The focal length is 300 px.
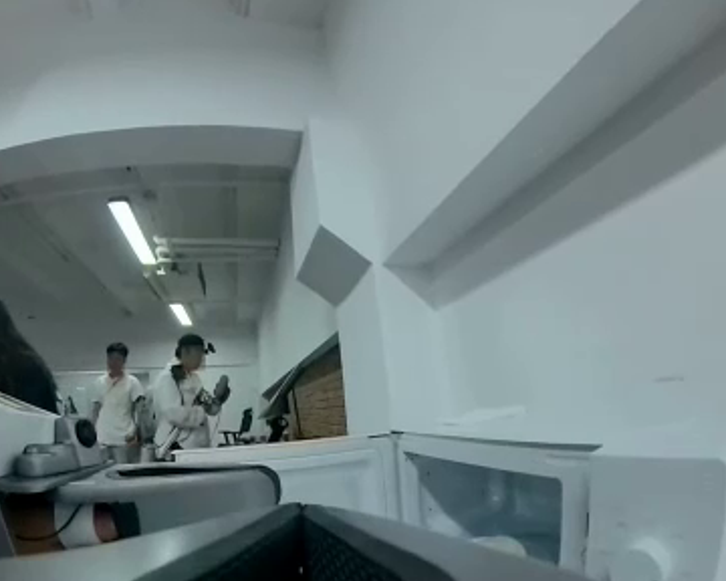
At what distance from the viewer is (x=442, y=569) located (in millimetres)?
55

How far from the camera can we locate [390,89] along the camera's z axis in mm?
939

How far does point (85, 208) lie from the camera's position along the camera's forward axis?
257.5 cm

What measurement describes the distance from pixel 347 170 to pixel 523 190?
2.033 feet

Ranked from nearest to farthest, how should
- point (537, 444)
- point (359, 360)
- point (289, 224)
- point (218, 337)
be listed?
1. point (537, 444)
2. point (359, 360)
3. point (289, 224)
4. point (218, 337)

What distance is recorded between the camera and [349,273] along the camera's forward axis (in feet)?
3.563

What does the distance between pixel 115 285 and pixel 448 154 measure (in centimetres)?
532.6

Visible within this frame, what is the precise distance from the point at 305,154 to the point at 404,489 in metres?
1.188

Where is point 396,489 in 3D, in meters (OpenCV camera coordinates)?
(0.065, 0.320, 0.433)

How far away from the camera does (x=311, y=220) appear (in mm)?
1074

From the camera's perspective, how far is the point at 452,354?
0.894 m

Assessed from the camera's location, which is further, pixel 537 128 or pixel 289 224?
pixel 289 224

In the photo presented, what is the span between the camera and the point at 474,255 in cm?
83.6

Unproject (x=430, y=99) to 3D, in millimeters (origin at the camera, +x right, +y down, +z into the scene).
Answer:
(178, -481, 745)

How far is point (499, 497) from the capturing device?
1.678 feet

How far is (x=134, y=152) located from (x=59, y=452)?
57.71 inches

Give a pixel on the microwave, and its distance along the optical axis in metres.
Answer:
(555, 507), 0.436 metres

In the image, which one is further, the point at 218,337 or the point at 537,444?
the point at 218,337
